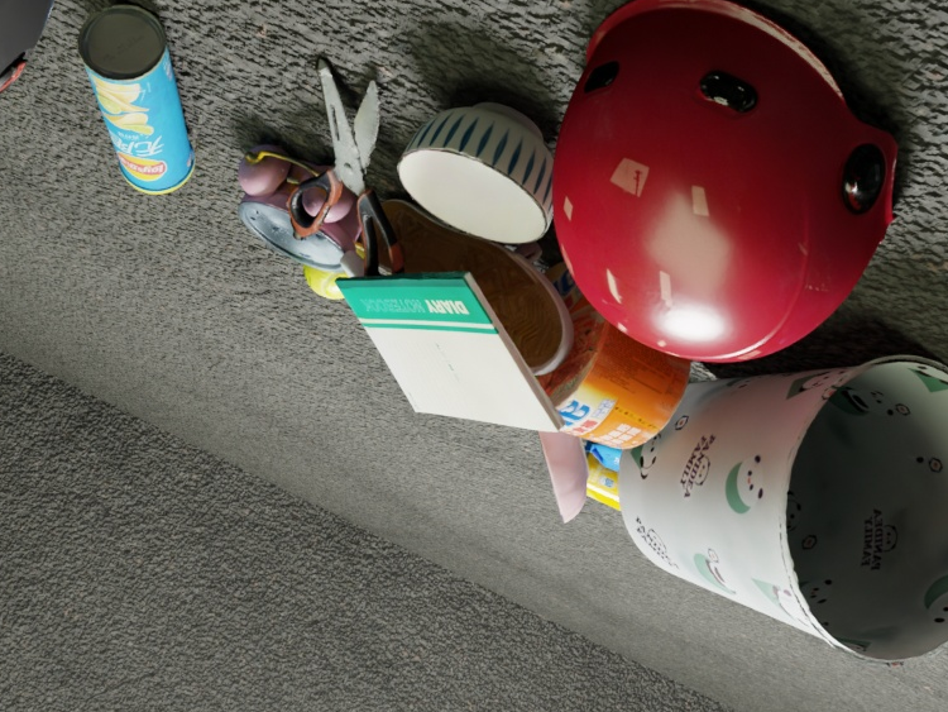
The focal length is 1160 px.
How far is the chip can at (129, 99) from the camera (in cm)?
101.0
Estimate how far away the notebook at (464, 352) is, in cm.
95.7
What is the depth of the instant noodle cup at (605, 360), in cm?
99.2
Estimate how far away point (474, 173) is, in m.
0.799
